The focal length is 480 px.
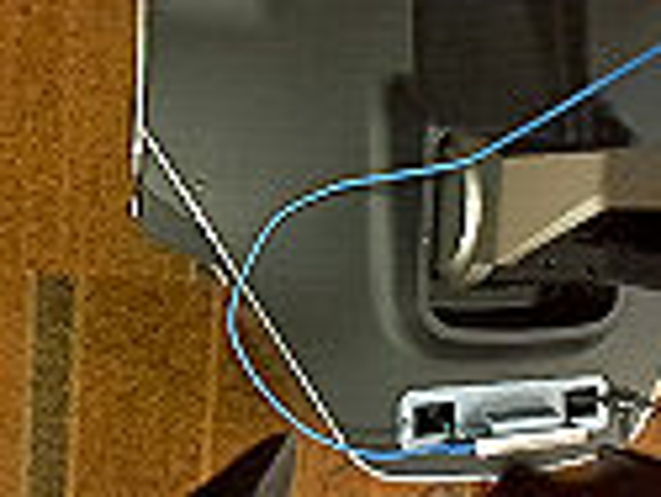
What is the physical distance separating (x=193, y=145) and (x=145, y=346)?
40.6cm

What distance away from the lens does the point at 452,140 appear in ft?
1.196

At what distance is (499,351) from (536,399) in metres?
0.061

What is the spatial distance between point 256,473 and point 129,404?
0.663 meters

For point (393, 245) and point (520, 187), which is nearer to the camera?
point (520, 187)

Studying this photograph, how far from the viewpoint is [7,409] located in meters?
0.664

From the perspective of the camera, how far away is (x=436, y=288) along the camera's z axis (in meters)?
0.461

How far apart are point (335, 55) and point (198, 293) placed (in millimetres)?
412

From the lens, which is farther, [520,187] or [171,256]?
[171,256]

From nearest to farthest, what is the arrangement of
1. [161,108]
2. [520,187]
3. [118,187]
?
[520,187] < [161,108] < [118,187]

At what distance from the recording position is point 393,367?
407mm

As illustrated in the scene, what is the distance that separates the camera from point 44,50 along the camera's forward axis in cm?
63.0

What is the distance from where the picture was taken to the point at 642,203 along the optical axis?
0.762 feet

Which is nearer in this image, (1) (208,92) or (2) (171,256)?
(1) (208,92)

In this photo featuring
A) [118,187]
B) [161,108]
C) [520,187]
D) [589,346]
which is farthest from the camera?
[118,187]

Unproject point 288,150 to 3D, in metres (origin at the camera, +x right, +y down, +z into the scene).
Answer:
(-0.034, -0.079, 0.391)

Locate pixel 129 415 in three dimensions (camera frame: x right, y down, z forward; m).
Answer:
(-0.281, 0.235, 0.693)

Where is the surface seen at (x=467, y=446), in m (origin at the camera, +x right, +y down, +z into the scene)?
(0.116, 0.167, 0.397)

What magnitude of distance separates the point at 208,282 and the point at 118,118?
0.249 m

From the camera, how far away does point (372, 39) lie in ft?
1.368

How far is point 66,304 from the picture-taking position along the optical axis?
0.664 metres

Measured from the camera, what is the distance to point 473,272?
1.170ft

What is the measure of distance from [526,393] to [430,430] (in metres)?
0.102
